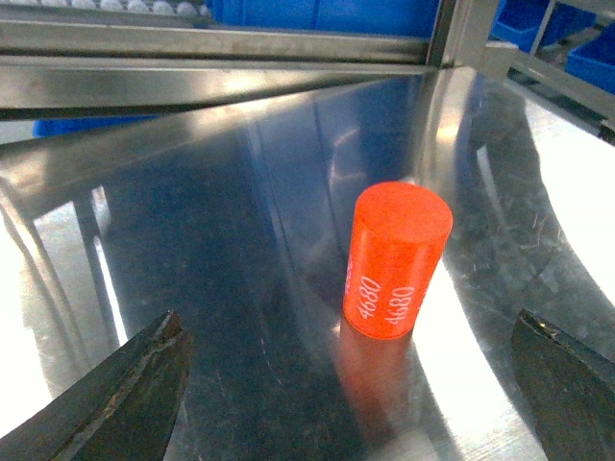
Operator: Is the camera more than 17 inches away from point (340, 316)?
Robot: Nope
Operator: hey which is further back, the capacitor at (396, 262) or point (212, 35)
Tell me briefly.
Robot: Point (212, 35) is further away.
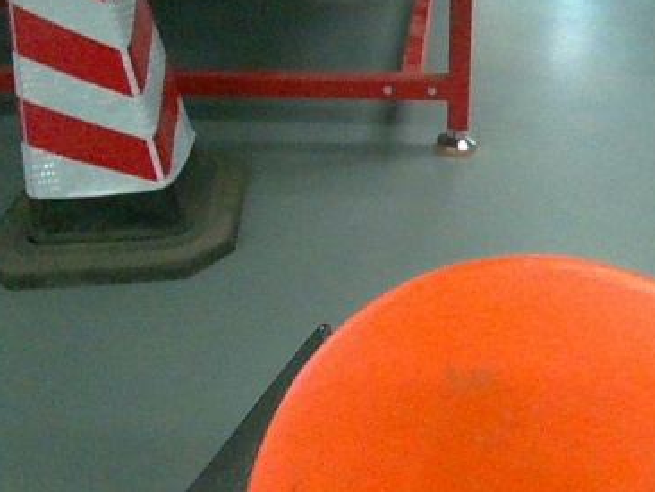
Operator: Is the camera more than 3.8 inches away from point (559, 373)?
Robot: Nope
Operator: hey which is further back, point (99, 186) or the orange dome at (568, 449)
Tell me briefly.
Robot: Point (99, 186) is further away.
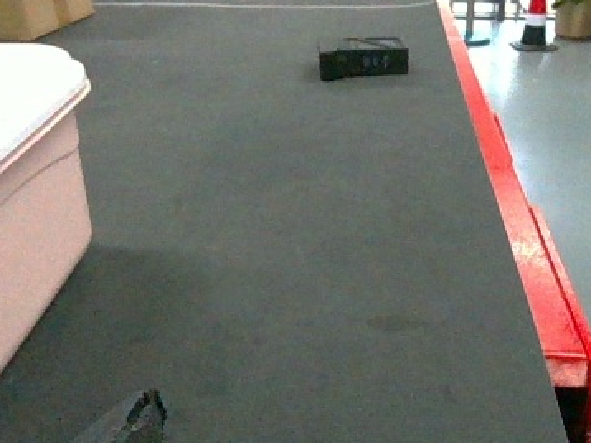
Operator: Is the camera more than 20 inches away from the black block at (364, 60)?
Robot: Yep
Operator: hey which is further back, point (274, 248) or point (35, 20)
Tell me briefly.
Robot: Point (35, 20) is further away.
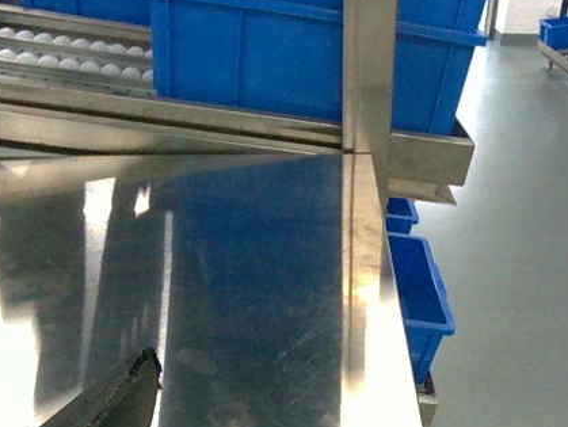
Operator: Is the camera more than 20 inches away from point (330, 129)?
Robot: Yep
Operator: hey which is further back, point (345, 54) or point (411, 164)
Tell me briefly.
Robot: Point (411, 164) is further away.
